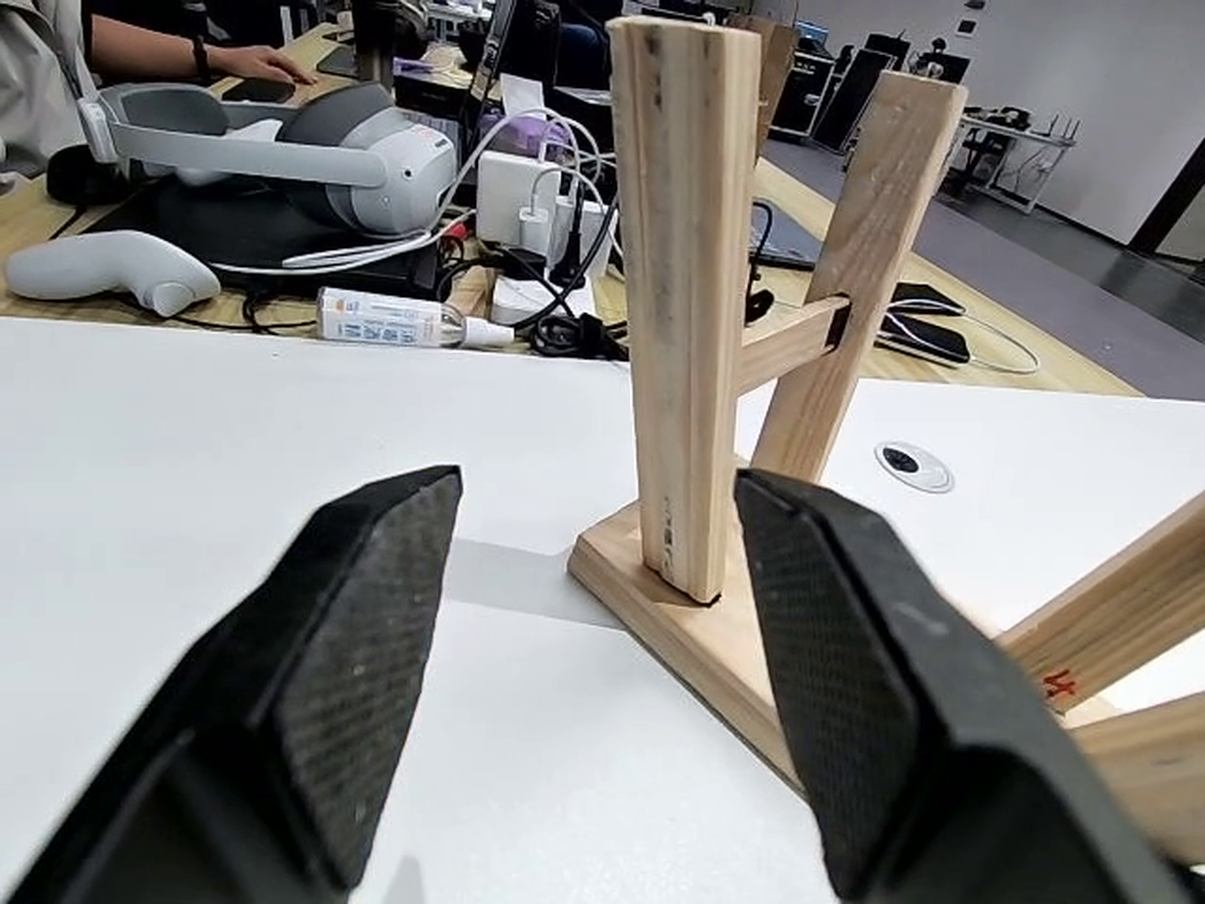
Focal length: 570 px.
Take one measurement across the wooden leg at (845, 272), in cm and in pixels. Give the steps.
Real size ~ 3.0 cm
Edges: (818, 263), (893, 288)
Size in the image = sqrt((893 - 818)**2 + (288 - 263)**2) = 79 px
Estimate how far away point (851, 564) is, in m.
0.064
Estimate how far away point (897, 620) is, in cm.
5.8
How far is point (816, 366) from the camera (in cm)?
24.7
